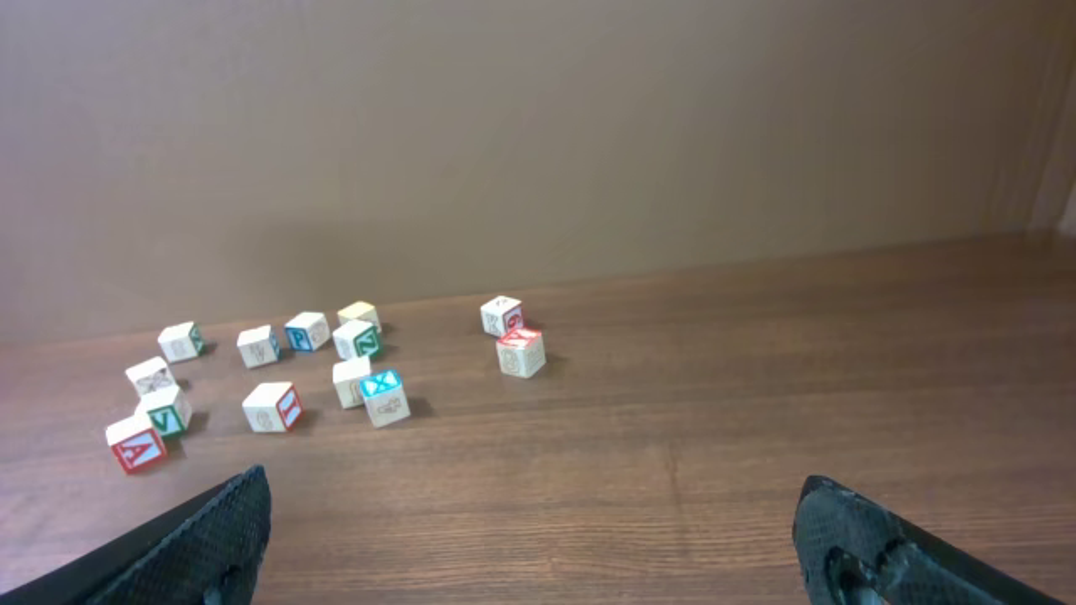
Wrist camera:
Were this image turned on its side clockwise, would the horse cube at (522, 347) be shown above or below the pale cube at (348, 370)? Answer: Below.
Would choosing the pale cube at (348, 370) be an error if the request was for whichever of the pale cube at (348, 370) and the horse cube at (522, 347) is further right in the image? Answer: Yes.
